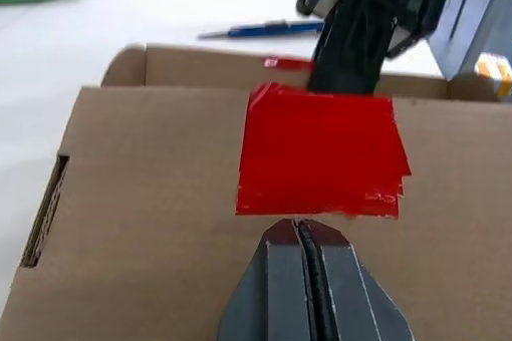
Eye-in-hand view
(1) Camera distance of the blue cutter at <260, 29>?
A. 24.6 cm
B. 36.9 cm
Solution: B
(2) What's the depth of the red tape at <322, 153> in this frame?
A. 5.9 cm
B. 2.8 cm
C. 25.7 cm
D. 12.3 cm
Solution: D
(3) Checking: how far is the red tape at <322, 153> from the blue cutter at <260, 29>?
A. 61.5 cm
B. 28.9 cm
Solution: B
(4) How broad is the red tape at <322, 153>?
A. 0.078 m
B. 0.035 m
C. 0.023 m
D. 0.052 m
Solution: D
